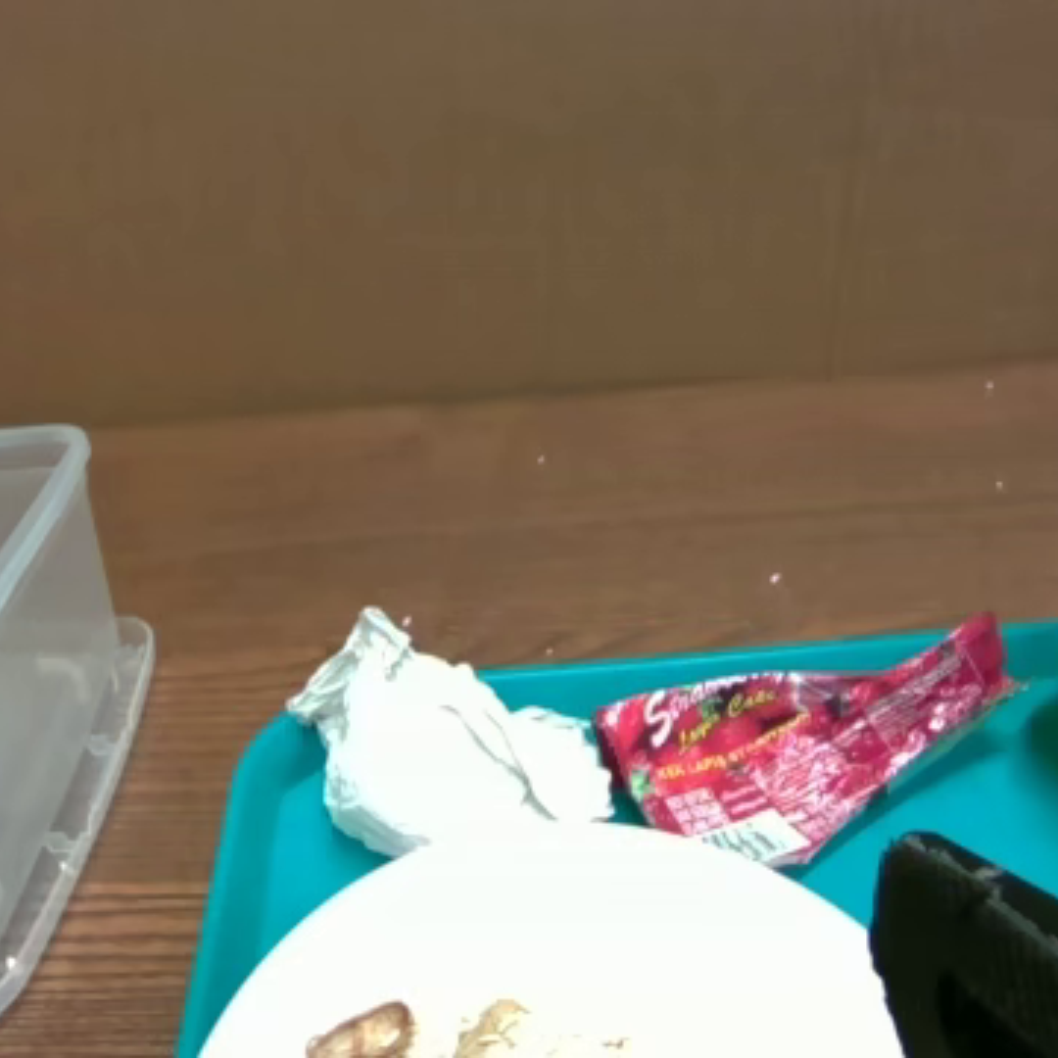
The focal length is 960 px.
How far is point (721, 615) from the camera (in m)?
0.397
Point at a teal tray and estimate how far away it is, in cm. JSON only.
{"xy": [997, 794], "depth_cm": 29.9}
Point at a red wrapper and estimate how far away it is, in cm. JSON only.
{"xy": [756, 759], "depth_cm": 30.3}
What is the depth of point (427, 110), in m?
0.533
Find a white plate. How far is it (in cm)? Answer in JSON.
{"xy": [606, 924], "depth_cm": 25.6}
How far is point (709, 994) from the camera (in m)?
0.239
